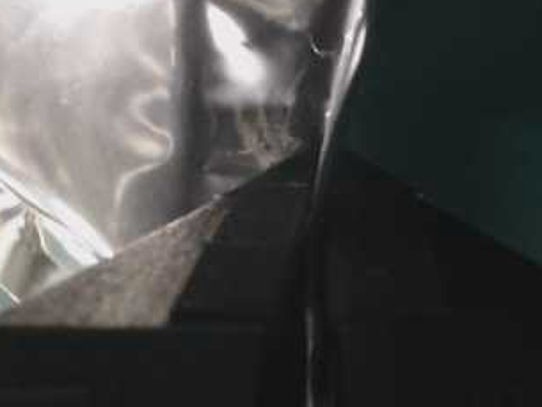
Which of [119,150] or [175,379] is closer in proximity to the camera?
[175,379]

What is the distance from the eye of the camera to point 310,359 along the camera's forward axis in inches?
5.19

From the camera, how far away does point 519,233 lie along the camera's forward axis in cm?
14.6

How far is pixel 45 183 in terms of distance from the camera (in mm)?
209

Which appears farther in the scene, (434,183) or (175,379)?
(434,183)

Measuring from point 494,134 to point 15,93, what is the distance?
3.91 inches

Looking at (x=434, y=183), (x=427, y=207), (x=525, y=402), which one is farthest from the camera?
(x=434, y=183)

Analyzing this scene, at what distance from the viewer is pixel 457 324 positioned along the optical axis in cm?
9.0

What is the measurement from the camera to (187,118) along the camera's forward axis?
177mm

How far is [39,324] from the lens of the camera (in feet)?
0.306

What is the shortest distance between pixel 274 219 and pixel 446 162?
0.127 ft

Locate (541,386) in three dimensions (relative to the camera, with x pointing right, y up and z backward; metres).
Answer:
(0.019, -0.013, -0.080)

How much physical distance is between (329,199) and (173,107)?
0.053 m

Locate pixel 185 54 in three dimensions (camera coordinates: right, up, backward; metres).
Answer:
(-0.013, 0.022, -0.173)

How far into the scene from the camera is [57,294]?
0.100m

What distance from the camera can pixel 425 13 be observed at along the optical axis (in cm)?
14.6

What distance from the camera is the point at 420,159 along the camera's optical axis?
0.508ft

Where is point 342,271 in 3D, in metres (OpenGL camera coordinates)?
(0.007, -0.006, -0.108)

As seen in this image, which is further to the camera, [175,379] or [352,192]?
[352,192]

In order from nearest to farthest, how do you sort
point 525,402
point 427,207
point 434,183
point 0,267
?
point 525,402 → point 427,207 → point 434,183 → point 0,267

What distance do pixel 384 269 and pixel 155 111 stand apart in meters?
0.085

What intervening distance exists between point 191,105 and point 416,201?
0.197 feet

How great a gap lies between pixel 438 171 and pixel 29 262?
0.100 metres
